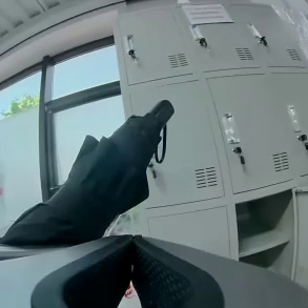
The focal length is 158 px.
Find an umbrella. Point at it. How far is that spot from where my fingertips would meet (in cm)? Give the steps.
Where the fingertips would meet: at (124, 228), depth ~ 10.7 cm
Umbrella: at (97, 186), depth ~ 13.2 cm
Ahead = object depth - fingertip depth = 13.2 - 10.7 = 2.5 cm
Right of the fingertips ~ -2.4 cm
Down from the fingertips ~ -2.5 cm
Distance = sqrt(ahead**2 + right**2 + down**2) = sqrt(2.5**2 + (-2.4)**2 + (-2.5)**2) = 4.3 cm
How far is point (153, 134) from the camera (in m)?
0.17
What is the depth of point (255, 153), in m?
0.46
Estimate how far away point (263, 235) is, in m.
0.53
